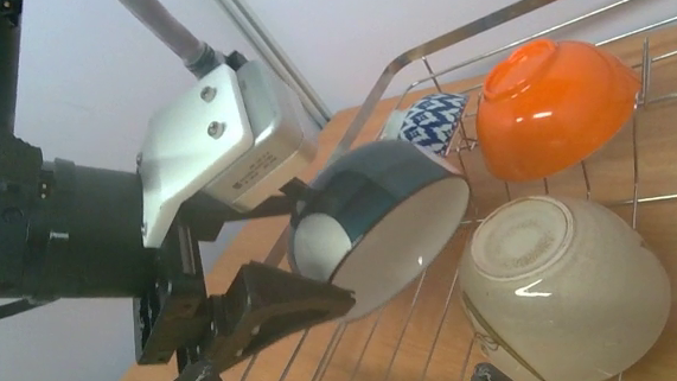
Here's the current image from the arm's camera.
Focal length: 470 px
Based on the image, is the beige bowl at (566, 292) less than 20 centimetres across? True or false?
true
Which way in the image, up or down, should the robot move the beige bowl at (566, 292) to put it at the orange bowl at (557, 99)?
up
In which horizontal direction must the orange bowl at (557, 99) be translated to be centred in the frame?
left
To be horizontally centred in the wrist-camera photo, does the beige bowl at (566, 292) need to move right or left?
left
